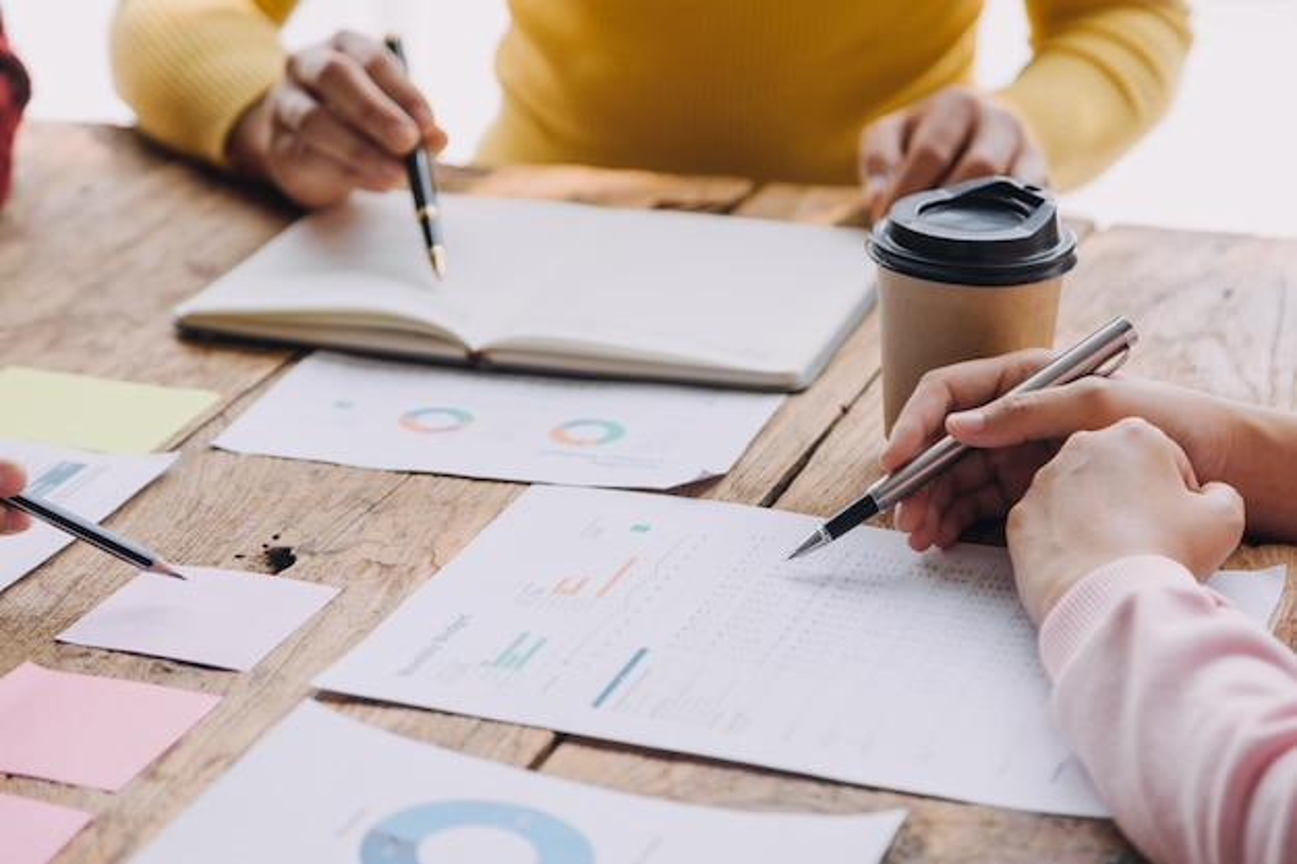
A gripper closing on the takeaway coffee cup located at 966,278 needs an opening of about 0.082 meters.
The ballpoint pen on table located at 954,450 has a width of 0.009 meters.
At its longest, the ballpoint pen on table located at 954,450 measures roughly 0.152 meters.
When the open notebook located at 556,293 is compared to the black plastic cup lid located at 976,235, the one with the greater longest dimension is the open notebook.
